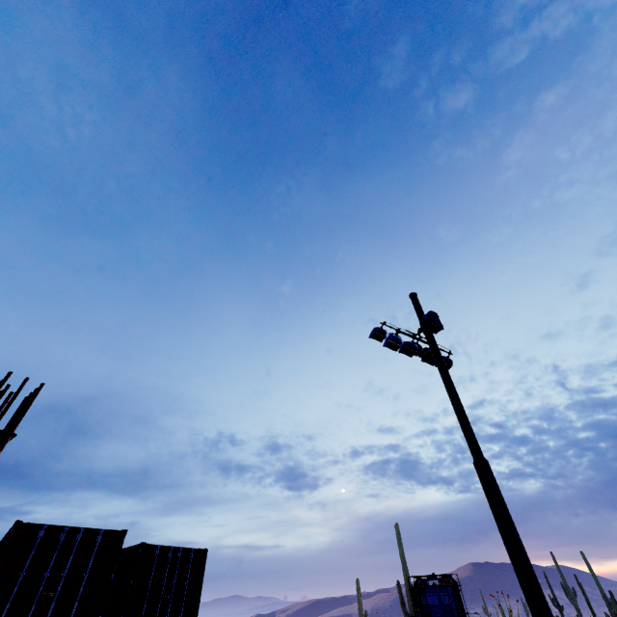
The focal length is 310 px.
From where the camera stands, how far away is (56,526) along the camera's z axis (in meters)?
7.45

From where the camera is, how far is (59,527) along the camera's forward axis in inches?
294

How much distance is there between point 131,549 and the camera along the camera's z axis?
385 inches

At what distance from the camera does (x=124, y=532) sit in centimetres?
818

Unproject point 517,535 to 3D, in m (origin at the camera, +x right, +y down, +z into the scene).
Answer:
(4.10, 4.46, 6.05)

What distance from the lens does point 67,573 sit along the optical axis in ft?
23.4

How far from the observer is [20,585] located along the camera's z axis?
21.7 ft

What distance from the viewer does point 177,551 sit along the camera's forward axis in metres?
10.2

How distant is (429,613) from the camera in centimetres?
1289

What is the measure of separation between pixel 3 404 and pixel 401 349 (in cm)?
886

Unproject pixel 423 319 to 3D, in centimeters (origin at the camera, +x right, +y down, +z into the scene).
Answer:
(379, 36, 1015)

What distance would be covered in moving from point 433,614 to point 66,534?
1430 cm

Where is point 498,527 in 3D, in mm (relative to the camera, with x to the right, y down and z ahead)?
(3867, 4454, 6266)

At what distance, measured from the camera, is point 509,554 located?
596cm
